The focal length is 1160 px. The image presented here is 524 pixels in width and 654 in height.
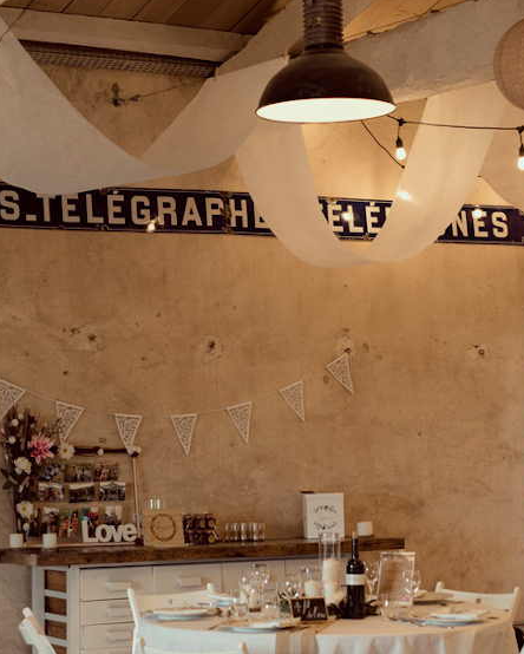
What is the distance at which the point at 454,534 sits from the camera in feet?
25.4

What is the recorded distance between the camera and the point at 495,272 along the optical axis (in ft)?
26.4

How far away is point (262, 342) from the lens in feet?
24.0

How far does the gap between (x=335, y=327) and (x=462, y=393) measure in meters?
1.03

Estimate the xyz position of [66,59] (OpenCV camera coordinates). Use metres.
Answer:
(-1.17, -1.60, 6.94)

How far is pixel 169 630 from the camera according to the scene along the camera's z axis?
4.60m

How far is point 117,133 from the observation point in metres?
7.07

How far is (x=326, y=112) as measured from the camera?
3864mm

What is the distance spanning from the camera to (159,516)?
667cm

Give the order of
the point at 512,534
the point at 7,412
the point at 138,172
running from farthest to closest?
the point at 512,534 > the point at 7,412 > the point at 138,172

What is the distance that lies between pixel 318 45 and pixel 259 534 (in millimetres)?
4000

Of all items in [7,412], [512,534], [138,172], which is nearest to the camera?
[138,172]

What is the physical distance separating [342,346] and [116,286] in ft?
5.07

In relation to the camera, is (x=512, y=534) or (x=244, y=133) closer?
(x=244, y=133)

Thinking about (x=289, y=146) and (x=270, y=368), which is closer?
(x=289, y=146)

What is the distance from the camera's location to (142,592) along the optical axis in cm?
632

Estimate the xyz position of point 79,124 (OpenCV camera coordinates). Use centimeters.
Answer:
(-75, -84, 480)

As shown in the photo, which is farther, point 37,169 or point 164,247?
point 164,247

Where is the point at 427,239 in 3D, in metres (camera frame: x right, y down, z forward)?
(0.86, -0.46, 6.11)

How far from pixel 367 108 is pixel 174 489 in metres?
3.73

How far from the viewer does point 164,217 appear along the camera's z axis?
7151 mm

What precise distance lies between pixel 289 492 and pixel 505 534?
163 cm

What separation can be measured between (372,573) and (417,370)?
246cm
